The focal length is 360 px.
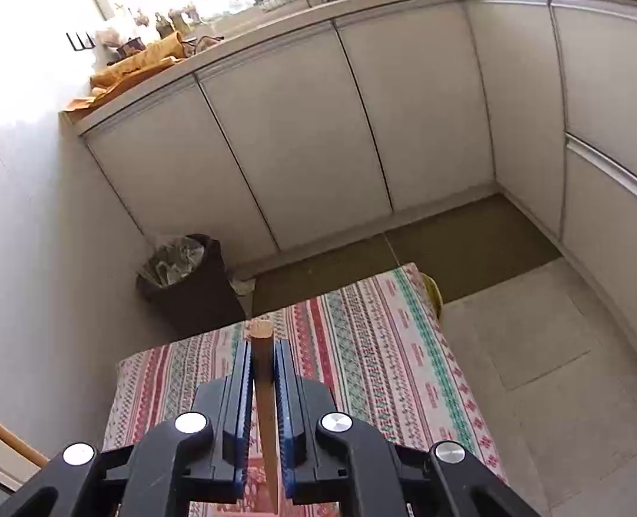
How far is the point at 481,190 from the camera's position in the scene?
1.185 meters

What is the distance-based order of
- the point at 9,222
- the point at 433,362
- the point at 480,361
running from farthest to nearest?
the point at 480,361, the point at 9,222, the point at 433,362

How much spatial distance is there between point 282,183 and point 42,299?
2.425 ft

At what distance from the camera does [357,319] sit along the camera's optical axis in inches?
23.35

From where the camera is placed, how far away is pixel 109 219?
3.074 ft

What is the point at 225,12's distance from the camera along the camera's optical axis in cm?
121.9

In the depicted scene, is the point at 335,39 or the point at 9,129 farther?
the point at 335,39

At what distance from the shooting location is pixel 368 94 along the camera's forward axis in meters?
0.947

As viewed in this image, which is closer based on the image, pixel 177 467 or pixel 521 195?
pixel 177 467

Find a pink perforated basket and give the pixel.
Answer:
(264,513)

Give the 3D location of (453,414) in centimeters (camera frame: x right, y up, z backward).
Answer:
(18.2, -19.8, -41.8)

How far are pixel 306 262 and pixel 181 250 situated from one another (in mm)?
436

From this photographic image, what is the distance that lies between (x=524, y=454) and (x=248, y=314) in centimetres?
92.0

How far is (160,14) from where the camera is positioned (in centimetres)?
115.2

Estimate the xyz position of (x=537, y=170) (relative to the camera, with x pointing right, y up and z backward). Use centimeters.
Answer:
(62.3, 24.3, -86.1)

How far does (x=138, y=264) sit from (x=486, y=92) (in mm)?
1218

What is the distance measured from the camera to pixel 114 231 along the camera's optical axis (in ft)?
3.108

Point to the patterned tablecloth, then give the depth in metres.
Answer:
(388, 363), 0.512 metres

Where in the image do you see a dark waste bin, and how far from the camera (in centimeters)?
(187, 280), 91.1 centimeters

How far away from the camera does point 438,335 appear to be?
525 mm
